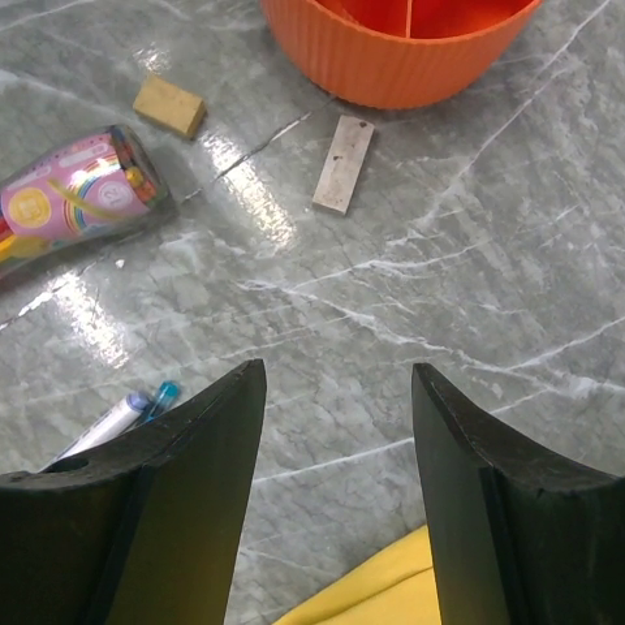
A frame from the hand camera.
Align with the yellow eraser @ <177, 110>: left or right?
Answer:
left
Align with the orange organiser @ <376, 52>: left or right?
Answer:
right
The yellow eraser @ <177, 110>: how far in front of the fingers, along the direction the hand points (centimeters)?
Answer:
18 centimeters
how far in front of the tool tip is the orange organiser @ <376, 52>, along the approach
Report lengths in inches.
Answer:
6 inches
